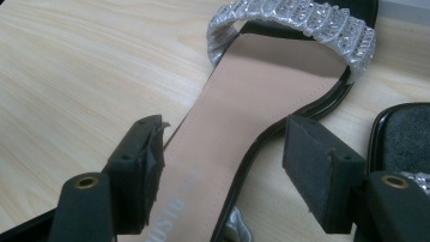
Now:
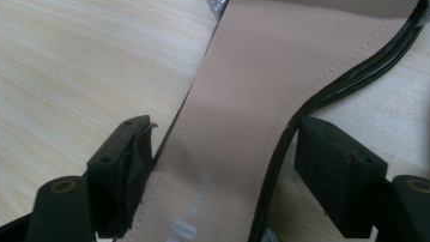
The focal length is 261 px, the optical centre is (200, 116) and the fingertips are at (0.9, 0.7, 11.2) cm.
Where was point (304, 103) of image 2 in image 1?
[269, 126]
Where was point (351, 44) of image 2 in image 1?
[304, 91]
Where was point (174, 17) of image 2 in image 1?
[182, 65]
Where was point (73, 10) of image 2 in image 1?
[103, 51]
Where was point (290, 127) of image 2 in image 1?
[257, 141]
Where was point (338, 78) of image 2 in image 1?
[294, 112]
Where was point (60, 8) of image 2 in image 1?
[93, 49]
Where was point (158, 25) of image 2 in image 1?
[169, 69]
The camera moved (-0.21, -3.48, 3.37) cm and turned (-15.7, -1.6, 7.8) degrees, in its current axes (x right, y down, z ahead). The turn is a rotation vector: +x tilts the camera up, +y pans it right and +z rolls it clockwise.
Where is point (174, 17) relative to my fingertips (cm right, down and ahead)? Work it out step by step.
Match in image 1: (182, 65)
Lens distortion: small
With the camera's turn undone = (182, 65) rotated by (15.7, 1.6, -7.8) degrees = (175, -12)
Disparity in y = -12 - 17 = -29 px
Pixels from centre = -12 - 116 = -128 px
Depth = (focal length · move down - pixels from centre · move ahead) / disparity = (261 · (-3.48) - (-128) · 3.37) / (-29) = (-908.28 - (-431.36)) / (-29) = -476.92 / (-29) = 16.4 cm
Right of the camera = (x - centre x) · depth / focal length = (174 - 200) · 16.4 / 261 = -1.6 cm
Down from the camera = (y - centre y) · depth / focal length = (17 - 116) · 16.4 / 261 = -6.2 cm
From the fingertips = (right, down, depth) - fingertips = (-1.6, -6.2, 16.4) - (0.9, 0.7, 11.2) = (-2.5, -6.9, 5.2) cm
Between the fingers? no
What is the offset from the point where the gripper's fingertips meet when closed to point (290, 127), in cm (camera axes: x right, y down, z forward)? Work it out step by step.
Match in image 1: (257, 141)
Lens distortion: small
With the camera's turn undone = (257, 141) rotated by (15.7, 1.6, -7.8) degrees = (264, 60)
Disparity in y = 60 - 127 = -67 px
Pixels from centre = 60 - 116 = -56 px
Depth = (focal length · move down - pixels from centre · move ahead) / disparity = (261 · (-3.48) - (-56) · 3.37) / (-67) = (-908.28 - (-188.72)) / (-67) = -719.56 / (-67) = 10.7 cm
Right of the camera = (x - centre x) · depth / focal length = (290 - 200) · 10.7 / 261 = 3.7 cm
Down from the camera = (y - centre y) · depth / focal length = (127 - 116) · 10.7 / 261 = 0.5 cm
From the fingertips = (right, down, depth) - fingertips = (3.7, 0.5, 10.7) - (0.9, 0.7, 11.2) = (2.8, -0.2, -0.5) cm
Between the fingers? maybe
